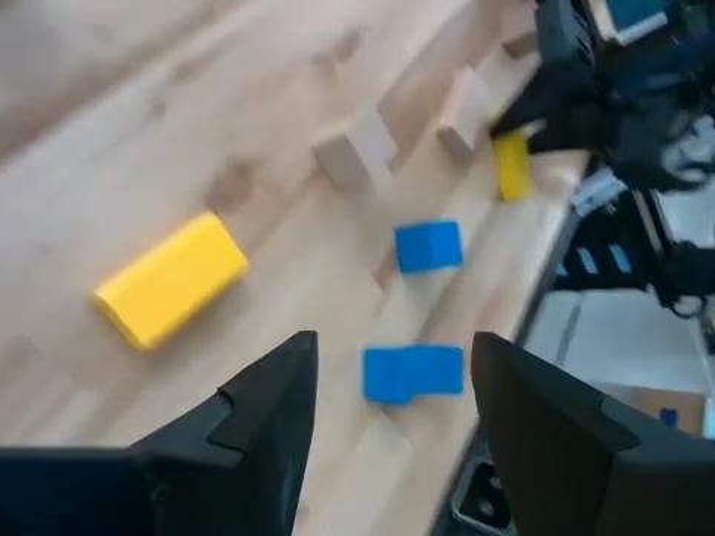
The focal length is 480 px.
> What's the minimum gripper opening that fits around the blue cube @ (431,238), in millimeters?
~42 millimeters
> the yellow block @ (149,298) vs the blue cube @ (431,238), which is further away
The blue cube
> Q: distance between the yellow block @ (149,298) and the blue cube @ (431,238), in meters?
~0.170 meters
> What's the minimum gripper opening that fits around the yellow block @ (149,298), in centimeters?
~3.2 centimeters
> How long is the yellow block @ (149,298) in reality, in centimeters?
~6.1 centimeters
